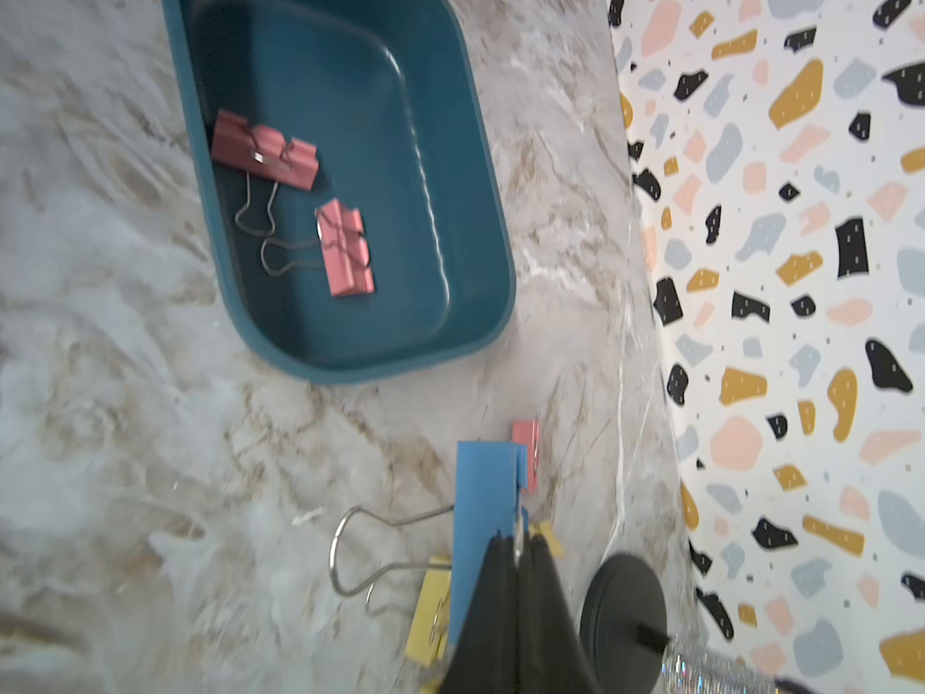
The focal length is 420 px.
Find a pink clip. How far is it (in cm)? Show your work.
Pixel: (254, 149)
Endpoints: (256, 175), (272, 128)
Apparent span = √((272 − 256)² + (175 − 128)²) = 50 px
Actual span ≈ 2.8 cm
Distance = focal length × actual span ÷ apparent span = 420 × 2.8 ÷ 50 = 23.5 cm
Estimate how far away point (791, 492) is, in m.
0.440
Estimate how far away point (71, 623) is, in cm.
17.1
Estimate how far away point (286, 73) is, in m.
0.264
